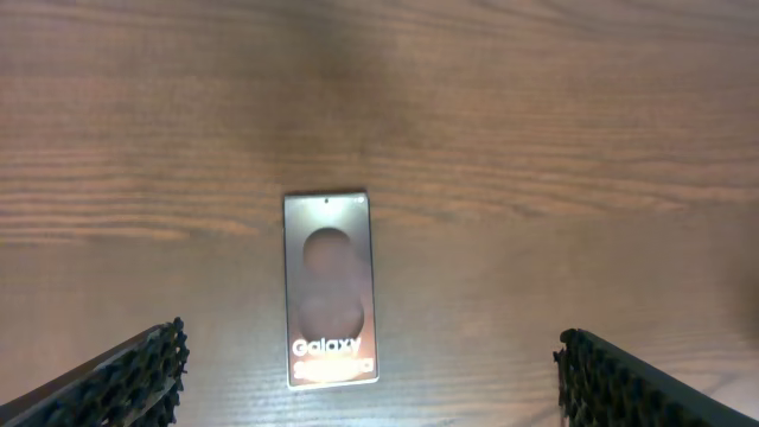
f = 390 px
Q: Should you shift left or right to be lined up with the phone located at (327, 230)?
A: Left
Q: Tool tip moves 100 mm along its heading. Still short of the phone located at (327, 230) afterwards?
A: Yes
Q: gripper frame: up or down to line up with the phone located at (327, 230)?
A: Down
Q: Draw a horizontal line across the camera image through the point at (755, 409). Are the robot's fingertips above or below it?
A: Above
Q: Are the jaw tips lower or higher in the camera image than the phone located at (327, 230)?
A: Lower
